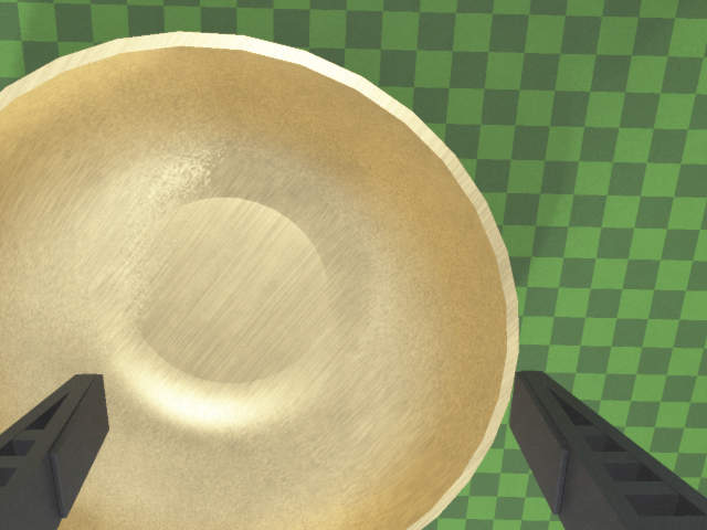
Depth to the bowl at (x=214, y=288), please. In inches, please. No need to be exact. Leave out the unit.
8
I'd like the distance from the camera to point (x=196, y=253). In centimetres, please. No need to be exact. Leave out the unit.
21
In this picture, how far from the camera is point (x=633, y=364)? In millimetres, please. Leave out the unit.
237
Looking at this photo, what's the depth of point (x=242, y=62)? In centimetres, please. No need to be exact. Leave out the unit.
16
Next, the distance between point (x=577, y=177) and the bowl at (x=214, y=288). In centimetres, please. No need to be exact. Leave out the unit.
12
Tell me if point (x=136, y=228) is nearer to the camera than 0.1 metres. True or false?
false
